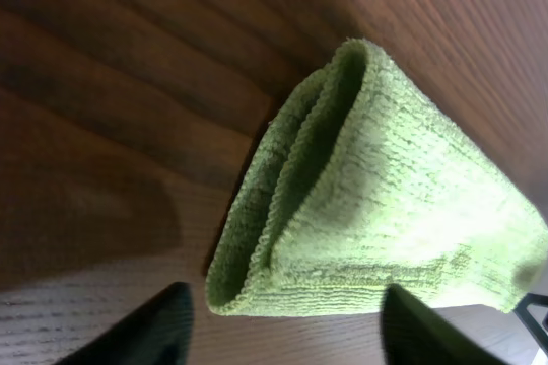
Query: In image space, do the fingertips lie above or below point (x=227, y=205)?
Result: below
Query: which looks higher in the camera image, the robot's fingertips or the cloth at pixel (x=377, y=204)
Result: the cloth at pixel (x=377, y=204)
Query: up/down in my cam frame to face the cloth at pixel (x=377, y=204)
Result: up
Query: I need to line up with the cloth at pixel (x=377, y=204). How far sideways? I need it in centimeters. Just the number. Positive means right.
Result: +3.5
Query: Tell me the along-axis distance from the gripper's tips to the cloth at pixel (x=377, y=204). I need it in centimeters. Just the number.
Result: 3.5
